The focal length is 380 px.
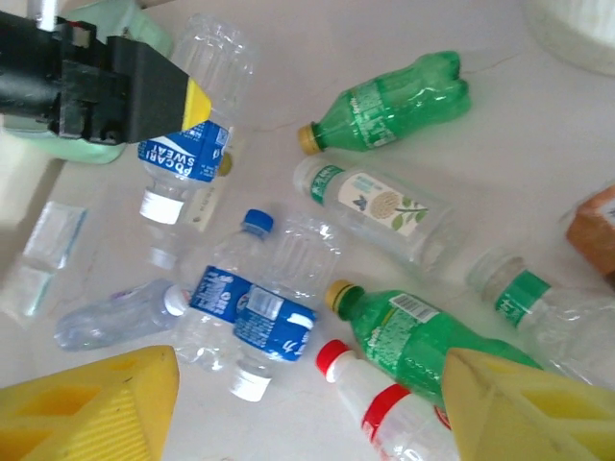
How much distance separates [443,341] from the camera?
23.8cm

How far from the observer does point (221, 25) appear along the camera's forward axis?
0.29m

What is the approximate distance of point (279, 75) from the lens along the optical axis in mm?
489

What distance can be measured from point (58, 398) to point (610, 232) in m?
0.27

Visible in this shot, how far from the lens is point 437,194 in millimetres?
336

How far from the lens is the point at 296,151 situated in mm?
430

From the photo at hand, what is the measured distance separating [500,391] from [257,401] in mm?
314

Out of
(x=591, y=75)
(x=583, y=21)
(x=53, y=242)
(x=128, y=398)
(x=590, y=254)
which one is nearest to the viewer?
(x=128, y=398)

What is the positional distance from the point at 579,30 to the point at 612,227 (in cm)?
15.6

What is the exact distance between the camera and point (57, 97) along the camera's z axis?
0.705 ft

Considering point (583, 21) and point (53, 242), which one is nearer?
point (583, 21)

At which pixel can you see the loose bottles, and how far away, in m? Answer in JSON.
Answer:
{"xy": [279, 317], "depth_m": 0.299}

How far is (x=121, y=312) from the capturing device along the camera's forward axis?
399 millimetres

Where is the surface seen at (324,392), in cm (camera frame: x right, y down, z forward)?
(1.6, 13.8, 32.1)

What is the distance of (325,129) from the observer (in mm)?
367

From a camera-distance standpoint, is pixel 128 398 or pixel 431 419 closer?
pixel 128 398

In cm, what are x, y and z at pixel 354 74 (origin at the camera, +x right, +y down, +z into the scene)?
(5.5, -17.9, 43.1)

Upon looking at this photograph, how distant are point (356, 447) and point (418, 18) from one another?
0.43 m
